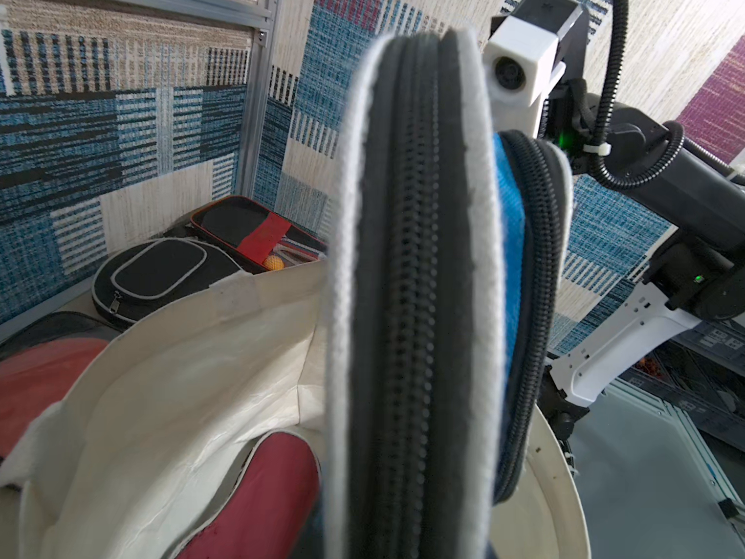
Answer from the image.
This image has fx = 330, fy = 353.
What left-right shift would put the TCP in line with the maroon cover @ column 252, row 500?
Probably 5 inches left.
How far must the end effector move forward until its tips are level with the maroon cover @ column 252, row 500?
Roughly 5 inches ahead of the tips.
In the wrist camera's image, what's the vertical gap between the maroon cover @ column 252, row 500 and the gripper's pointing direction?
Should be 9 inches down.
